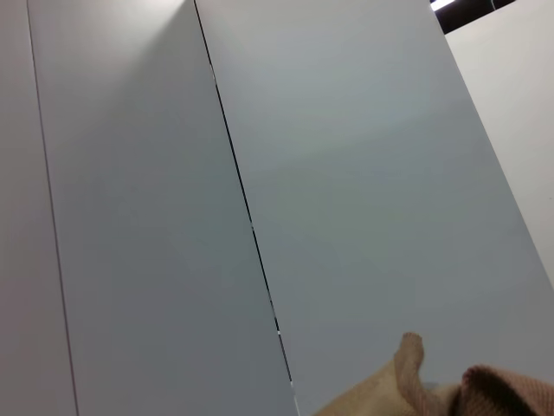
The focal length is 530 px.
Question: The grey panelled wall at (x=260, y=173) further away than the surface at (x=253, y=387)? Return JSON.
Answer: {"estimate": true}

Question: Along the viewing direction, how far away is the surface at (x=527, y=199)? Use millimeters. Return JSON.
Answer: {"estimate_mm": 1466}

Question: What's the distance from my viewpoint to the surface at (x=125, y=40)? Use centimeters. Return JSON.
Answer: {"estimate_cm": 75}

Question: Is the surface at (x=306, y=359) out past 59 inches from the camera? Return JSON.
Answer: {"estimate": false}

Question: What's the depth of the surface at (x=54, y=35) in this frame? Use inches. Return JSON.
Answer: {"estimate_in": 24}

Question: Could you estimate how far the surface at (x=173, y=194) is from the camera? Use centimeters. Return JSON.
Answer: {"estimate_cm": 75}

